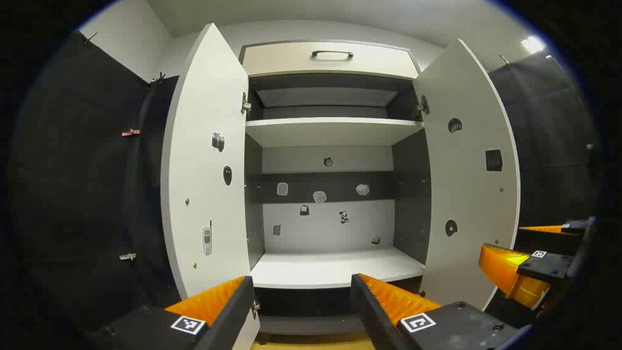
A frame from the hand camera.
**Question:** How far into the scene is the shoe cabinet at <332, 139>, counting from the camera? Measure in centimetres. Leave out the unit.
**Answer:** 63.9

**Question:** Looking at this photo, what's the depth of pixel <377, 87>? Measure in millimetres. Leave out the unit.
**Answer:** 556

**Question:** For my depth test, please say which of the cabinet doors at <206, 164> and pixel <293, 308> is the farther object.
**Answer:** pixel <293, 308>

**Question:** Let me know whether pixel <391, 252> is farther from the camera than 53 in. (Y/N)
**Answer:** N

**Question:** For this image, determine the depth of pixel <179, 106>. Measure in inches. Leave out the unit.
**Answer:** 7.6

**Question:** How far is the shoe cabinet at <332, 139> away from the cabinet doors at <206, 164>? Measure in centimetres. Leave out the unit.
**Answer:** 44.9

